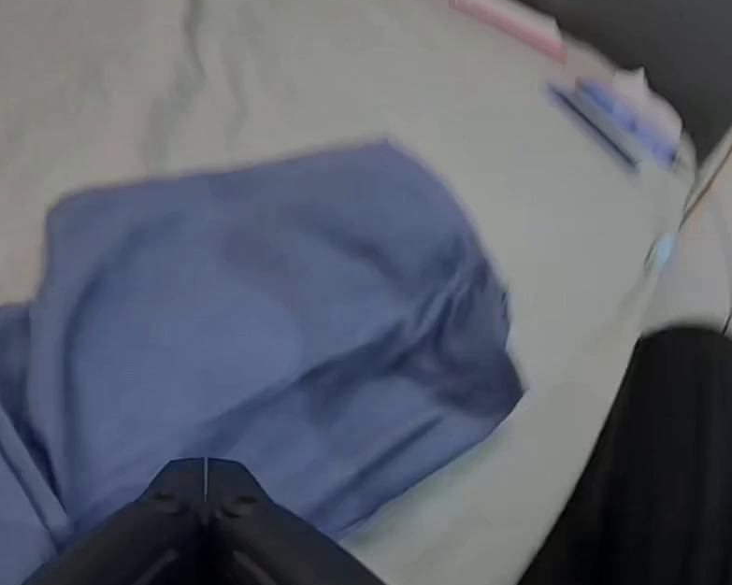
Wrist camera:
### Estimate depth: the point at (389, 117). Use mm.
approx. 397 mm

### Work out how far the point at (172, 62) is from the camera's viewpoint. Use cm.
approx. 31.7 cm

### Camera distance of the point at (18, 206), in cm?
approx. 19.4 cm

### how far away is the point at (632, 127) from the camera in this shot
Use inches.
approx. 25.4 in

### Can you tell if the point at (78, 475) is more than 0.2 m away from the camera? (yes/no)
no

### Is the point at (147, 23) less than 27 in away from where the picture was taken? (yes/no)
yes

